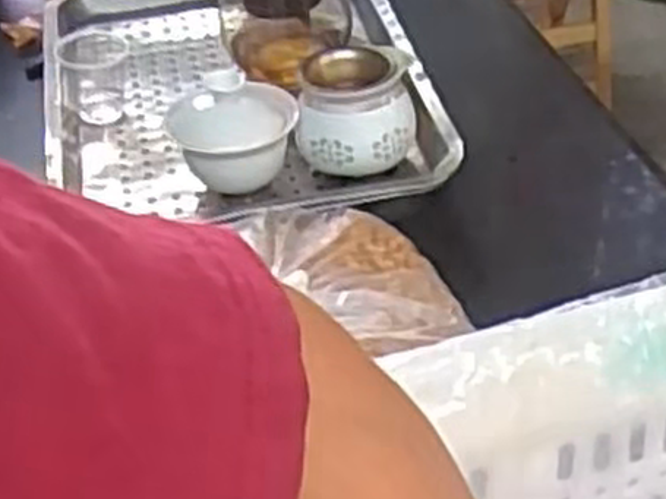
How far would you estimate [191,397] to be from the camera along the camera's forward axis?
0.208 meters

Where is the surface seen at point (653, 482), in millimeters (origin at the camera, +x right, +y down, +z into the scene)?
(112, 82, 393)

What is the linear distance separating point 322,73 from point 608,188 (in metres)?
0.203

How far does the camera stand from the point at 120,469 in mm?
191

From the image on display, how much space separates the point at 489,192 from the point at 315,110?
15.3cm

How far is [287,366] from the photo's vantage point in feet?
0.754

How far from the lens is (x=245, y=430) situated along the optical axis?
0.709ft

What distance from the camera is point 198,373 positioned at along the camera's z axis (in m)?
0.211

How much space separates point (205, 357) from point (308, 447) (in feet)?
0.111

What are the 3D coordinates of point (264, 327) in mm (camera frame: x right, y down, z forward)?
(-14, 16, 229)

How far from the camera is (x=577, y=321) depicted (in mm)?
351

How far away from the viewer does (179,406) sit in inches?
8.06

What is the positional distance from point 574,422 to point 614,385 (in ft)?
0.063

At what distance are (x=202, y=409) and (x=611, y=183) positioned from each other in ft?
1.924

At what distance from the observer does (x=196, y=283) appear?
0.223 meters

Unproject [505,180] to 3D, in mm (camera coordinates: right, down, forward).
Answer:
(121, -48, 795)

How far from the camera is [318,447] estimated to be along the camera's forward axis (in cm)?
23.5
